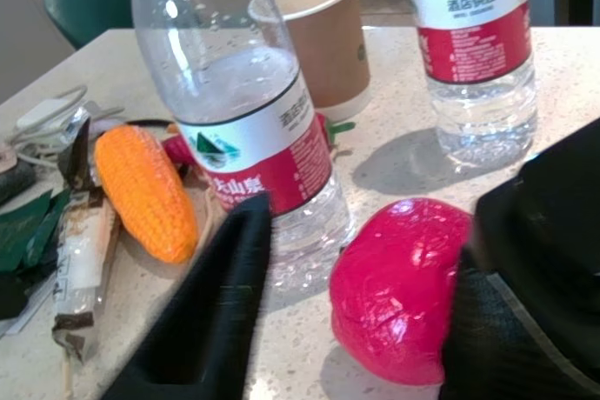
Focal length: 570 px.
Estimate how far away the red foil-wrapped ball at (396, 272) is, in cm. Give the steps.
Actual size ~ 7.7 cm
Opposite edges: (377, 376), (410, 198)
Size in the image = sqrt((410 - 377)**2 + (376 - 198)**2) = 181 px
Distance from the camera = focal length * actual size / size in the image = 570 * 7.7 / 181 = 24.2 cm
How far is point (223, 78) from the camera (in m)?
0.232
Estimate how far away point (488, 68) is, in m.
0.309
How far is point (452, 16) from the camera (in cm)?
29.2
